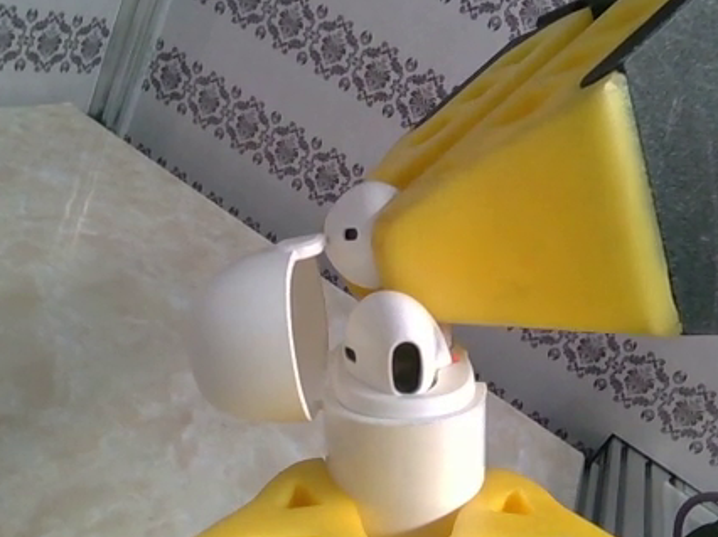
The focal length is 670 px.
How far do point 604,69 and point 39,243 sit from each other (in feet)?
1.834

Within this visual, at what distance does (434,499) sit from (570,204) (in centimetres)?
4.0

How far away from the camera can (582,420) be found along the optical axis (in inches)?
28.60

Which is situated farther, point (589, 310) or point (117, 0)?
point (117, 0)

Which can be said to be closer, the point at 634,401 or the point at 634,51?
the point at 634,51

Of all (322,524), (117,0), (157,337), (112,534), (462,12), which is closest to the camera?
(322,524)

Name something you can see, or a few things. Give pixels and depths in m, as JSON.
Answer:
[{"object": "held earbud", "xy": [354, 229], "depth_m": 0.096}, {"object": "lid", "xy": [258, 342], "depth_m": 0.077}, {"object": "case", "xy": [396, 443], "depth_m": 0.076}, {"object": "seated earbud", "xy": [393, 342], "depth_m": 0.077}]

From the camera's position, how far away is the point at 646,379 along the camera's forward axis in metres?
0.688

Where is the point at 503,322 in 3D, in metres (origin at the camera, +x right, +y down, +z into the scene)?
(0.020, 0.007, 0.090)

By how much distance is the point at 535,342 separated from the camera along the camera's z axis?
726mm

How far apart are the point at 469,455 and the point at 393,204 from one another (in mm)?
35

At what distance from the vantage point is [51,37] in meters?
0.743

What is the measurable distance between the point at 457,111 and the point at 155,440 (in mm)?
378

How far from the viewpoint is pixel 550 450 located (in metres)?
0.635

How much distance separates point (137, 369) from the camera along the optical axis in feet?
1.589

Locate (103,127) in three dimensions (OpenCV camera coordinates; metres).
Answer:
(-0.322, -0.179, 0.860)

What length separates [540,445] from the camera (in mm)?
636

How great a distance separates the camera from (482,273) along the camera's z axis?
0.291 ft
